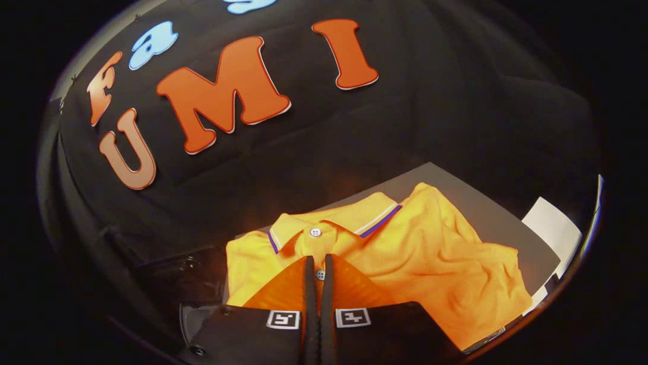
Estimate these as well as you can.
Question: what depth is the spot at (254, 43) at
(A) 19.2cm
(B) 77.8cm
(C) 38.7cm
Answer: C

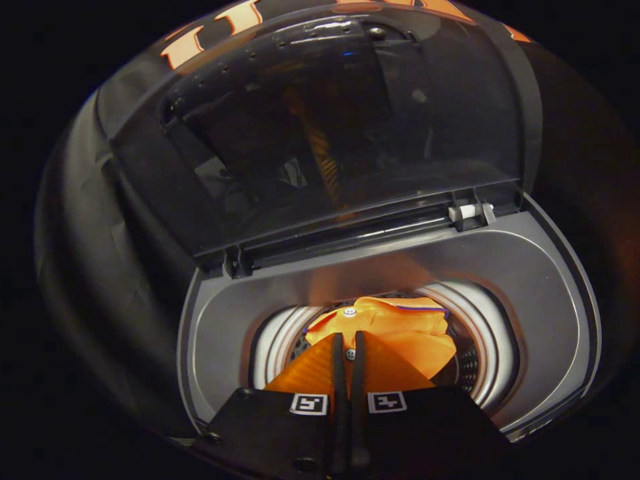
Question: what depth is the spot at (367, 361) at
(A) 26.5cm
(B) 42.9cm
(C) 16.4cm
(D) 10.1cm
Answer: D

